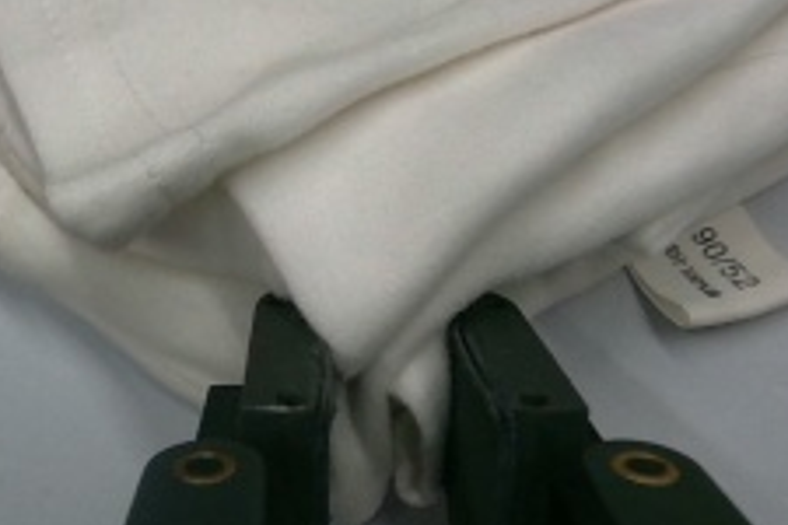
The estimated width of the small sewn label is 2 centimetres.
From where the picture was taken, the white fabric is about 9 centimetres away.
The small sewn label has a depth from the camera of 10 centimetres.
